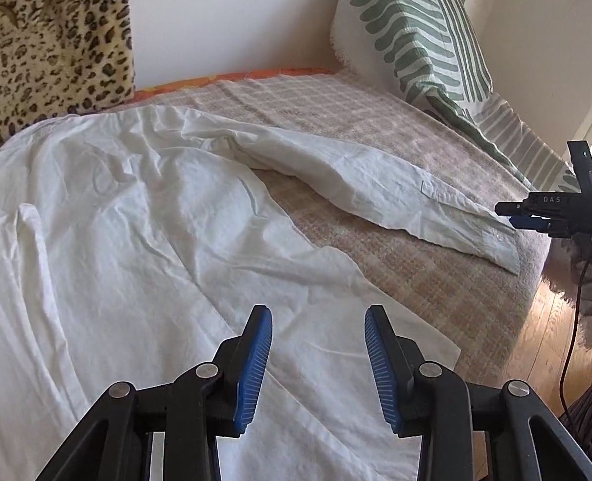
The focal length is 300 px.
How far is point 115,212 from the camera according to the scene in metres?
0.220

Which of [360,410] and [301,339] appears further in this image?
[301,339]

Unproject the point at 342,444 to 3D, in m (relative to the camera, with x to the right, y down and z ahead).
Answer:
(0.025, 0.121, 0.147)

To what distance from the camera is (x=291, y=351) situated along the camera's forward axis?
18.4 centimetres

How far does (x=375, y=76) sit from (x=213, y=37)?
0.395m

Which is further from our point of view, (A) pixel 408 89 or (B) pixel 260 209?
(A) pixel 408 89

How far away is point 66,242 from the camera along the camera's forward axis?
7.61 inches

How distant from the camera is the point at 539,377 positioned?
0.565m

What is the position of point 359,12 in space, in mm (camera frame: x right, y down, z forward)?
(147, -572, 584)

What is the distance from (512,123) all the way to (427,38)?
1.483 ft

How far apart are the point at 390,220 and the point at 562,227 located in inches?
9.66

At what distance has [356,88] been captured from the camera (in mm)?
581

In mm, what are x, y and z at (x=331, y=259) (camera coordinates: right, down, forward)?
(28, 15, 231)

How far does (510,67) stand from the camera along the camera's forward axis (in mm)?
927

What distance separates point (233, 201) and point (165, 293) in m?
0.103

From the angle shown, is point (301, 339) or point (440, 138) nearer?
point (301, 339)

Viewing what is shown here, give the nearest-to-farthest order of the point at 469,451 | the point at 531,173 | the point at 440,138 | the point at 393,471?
the point at 469,451 → the point at 393,471 → the point at 440,138 → the point at 531,173

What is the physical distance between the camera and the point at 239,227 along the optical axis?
238 mm

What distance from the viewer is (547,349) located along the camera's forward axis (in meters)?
0.630

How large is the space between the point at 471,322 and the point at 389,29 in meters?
0.683

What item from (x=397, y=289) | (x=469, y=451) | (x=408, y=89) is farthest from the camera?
(x=408, y=89)

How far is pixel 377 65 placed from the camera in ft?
2.076

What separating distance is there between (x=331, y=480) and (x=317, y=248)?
0.172 meters
